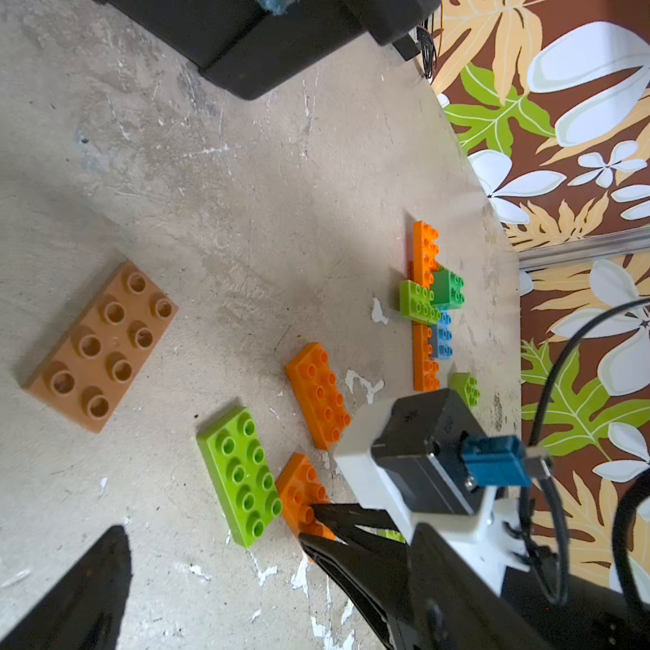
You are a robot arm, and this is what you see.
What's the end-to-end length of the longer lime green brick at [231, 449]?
6.5 cm
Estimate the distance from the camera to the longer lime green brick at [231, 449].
19.6 cm
